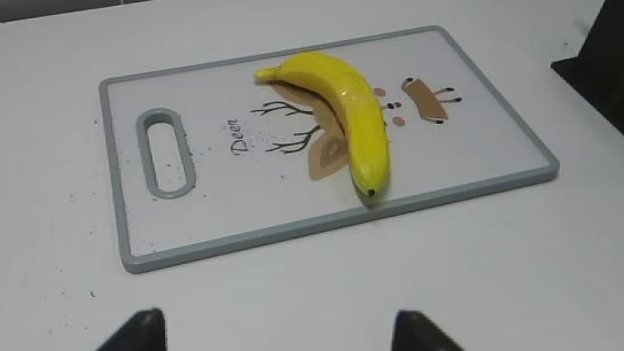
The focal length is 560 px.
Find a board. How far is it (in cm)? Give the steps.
Pixel: (248, 172)
Endpoints: (111, 178), (496, 91)
Span in pixels = √((496 − 111)² + (178 − 91)²) = 395 px
True span ≈ 36.2 cm
Distance from the camera = focal length × true span ÷ span in pixels = 560 × 36.2 ÷ 395 = 51.3 cm
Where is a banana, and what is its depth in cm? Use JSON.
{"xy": [325, 75], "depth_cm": 50.4}
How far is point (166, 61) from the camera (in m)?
0.572
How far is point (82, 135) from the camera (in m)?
0.502
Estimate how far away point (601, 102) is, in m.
0.521
